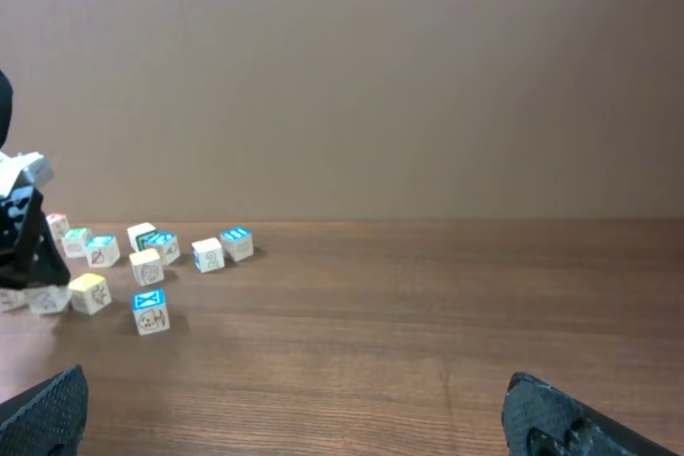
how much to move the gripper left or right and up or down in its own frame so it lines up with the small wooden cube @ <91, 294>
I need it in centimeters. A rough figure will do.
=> In the gripper frame, pointing the fingers straight at the small wooden cube @ <91, 294> calls for a shift of 22 cm to the left and 17 cm down.
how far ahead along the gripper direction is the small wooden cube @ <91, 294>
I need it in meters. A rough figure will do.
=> The small wooden cube @ <91, 294> is 0.31 m ahead.
